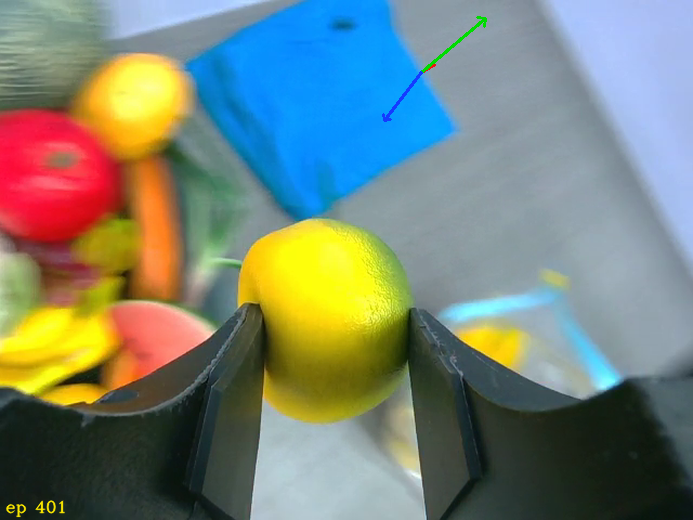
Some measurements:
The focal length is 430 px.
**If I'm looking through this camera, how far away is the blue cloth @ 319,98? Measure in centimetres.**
roughly 46.4 cm

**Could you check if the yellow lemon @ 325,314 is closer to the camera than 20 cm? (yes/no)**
yes

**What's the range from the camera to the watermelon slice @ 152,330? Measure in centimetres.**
roughly 28.9 cm

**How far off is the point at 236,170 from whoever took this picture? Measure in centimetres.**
roughly 44.1 cm

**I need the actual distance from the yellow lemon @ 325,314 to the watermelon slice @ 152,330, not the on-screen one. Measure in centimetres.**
roughly 20.8 cm

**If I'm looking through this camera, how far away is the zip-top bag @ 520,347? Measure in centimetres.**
roughly 43.0 cm

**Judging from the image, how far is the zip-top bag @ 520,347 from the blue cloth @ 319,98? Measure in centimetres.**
roughly 33.8 cm

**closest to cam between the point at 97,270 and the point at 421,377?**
the point at 421,377

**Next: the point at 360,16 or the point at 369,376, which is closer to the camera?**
the point at 369,376

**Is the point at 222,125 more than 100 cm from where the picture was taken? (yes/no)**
no

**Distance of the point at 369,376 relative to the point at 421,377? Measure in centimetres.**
roughly 2.1 cm

